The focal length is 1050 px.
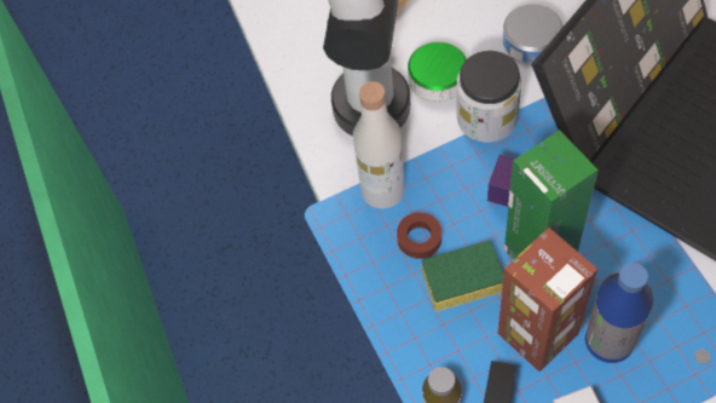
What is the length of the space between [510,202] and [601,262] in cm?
18.2

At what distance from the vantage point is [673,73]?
146.9 cm

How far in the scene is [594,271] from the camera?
1.135 meters

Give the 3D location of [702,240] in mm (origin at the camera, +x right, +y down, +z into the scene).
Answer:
(442, 50, 1343)

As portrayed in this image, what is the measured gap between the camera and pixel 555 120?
133.8 cm

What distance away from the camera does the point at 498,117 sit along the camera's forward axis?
1.395 meters

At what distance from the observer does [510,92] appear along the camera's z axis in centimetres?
136.4

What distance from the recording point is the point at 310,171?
1452 millimetres

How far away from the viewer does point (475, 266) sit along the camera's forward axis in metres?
1.324

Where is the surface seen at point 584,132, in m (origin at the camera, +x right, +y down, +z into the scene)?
(0.298, -0.091, 1.378)

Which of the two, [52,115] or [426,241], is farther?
[52,115]

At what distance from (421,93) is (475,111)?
0.120 meters

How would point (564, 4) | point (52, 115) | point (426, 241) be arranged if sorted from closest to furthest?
point (426, 241), point (564, 4), point (52, 115)

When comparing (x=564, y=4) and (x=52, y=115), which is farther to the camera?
(x=52, y=115)

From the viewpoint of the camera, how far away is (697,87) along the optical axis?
145.3 centimetres

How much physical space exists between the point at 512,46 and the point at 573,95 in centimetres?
18.4

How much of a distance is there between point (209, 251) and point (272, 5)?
0.708 meters

